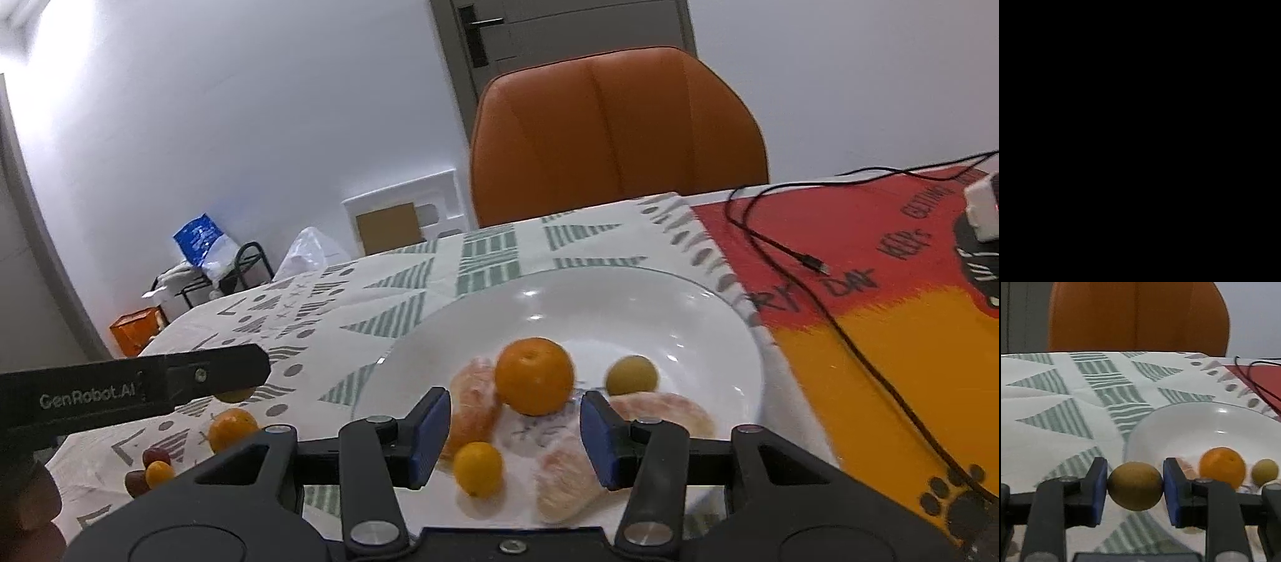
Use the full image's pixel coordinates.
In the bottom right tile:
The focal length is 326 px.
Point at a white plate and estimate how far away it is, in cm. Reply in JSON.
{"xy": [1183, 422], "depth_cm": 32.0}
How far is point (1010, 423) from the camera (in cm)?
30.4
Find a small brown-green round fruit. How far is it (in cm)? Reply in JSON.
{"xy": [1135, 484], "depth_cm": 13.0}
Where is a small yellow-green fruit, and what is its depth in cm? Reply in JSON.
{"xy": [1264, 471], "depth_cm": 27.8}
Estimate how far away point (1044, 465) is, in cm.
26.7
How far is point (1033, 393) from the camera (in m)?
0.363
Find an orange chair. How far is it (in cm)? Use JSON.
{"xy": [1137, 297], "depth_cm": 75.8}
